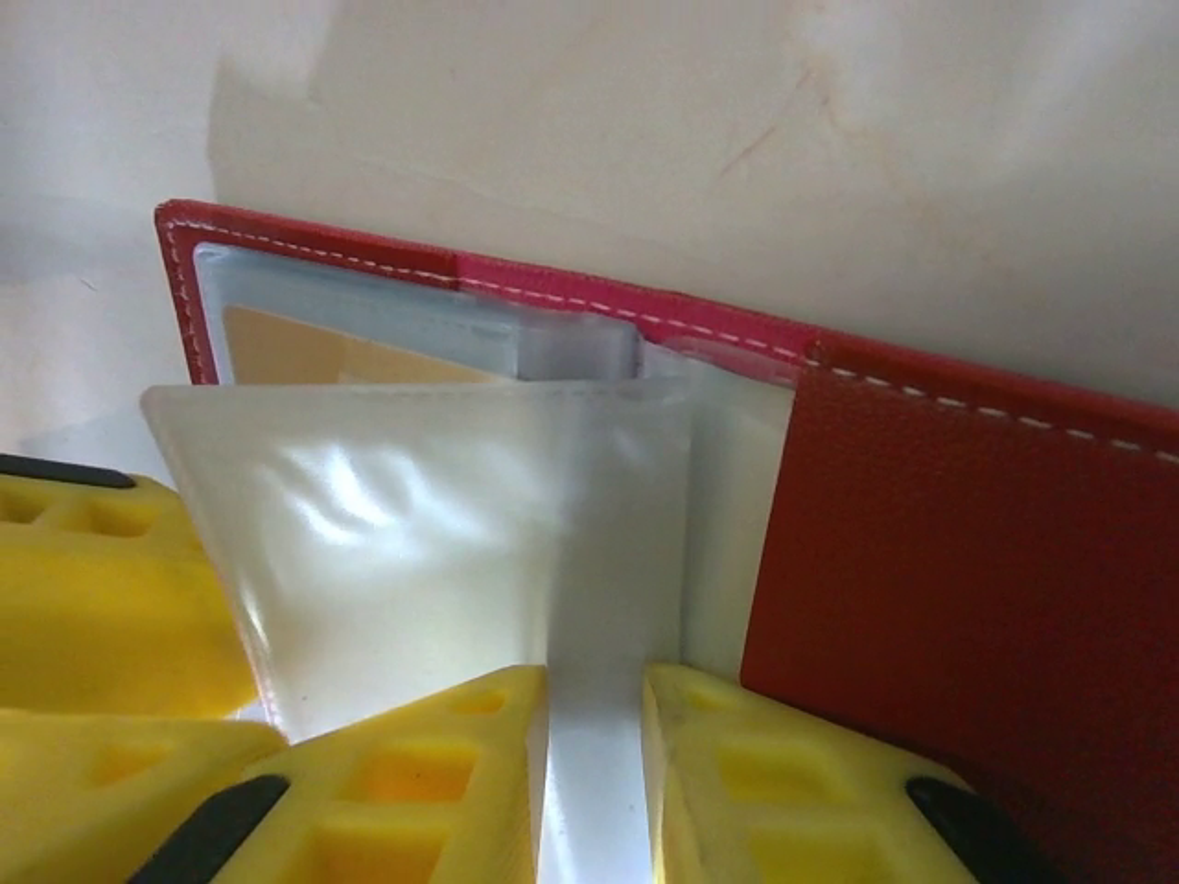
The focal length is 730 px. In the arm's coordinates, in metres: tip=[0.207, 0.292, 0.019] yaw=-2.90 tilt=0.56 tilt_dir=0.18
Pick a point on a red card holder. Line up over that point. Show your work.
Red card holder: pixel (964, 599)
Spot straight below the gripper: (596, 700)
Offset right in the image ≈ 0.037 m
Offset up in the image ≈ 0.030 m
Image right, in the arm's axes = (cos(yaw), sin(yaw)) = (cos(-2.90), sin(-2.90)) = (-0.971, -0.239)
Image up, in the arm's axes = (-sin(yaw), cos(yaw)) = (0.239, -0.971)
Move = offset right * image right + offset up * image up = 0.037 * (-0.971, -0.239) + 0.030 * (0.239, -0.971) = (-0.029, -0.038) m
Target = tip + move = (0.207, 0.292) + (-0.029, -0.038) = (0.178, 0.254) m
Distance to move = sqrt((-0.029)^2 + (-0.038)^2) = 0.048 m
Lined up to begin with (within 0.02 m)? 0.048 >= 0.02, so no
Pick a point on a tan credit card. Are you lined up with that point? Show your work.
Tan credit card: pixel (271, 348)
Spot straight below the gripper: (596, 700)
Offset right in the image ≈ -0.061 m
Offset up in the image ≈ 0.037 m
Image right, in the arm's axes = (cos(yaw), sin(yaw)) = (cos(-2.90), sin(-2.90)) = (-0.971, -0.239)
Image up, in the arm's axes = (-sin(yaw), cos(yaw)) = (0.239, -0.971)
Move = offset right * image right + offset up * image up = -0.061 * (-0.971, -0.239) + 0.037 * (0.239, -0.971) = (0.068, -0.021) m
Target = tip + move = (0.207, 0.292) + (0.068, -0.021) = (0.275, 0.271) m
Distance to move = sqrt(0.068^2 + (-0.021)^2) = 0.071 m
Lined up (within 0.02 m)? 0.071 >= 0.02, so no
